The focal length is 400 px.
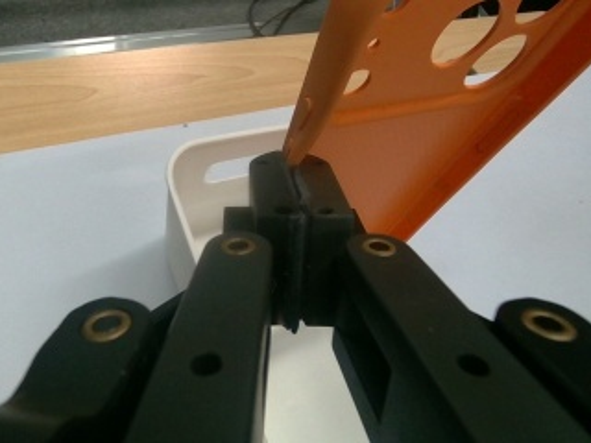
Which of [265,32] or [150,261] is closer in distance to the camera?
[150,261]

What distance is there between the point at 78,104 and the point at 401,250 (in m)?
0.311

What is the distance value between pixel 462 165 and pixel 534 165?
0.302 metres

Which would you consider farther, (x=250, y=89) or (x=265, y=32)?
(x=265, y=32)

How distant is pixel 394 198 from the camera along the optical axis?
0.184 meters

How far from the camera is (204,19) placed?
4.116 ft

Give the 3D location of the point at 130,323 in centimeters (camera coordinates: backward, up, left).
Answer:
(-6.2, -1.6, 2.6)

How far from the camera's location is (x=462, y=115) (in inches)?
5.95

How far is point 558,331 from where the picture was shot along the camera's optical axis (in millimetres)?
67

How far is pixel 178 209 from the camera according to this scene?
0.172 metres

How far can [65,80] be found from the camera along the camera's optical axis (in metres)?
0.309

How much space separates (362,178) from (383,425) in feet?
0.343

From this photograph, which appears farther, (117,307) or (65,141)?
(65,141)

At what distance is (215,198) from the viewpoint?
248mm

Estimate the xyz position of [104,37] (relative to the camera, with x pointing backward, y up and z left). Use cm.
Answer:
(-109.8, 52.8, 54.8)

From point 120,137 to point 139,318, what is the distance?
0.835 ft

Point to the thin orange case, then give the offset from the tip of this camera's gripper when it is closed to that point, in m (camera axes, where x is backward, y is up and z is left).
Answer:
[458, 102], offset (-0.035, 0.036, -0.061)

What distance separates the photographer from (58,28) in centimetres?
106.0
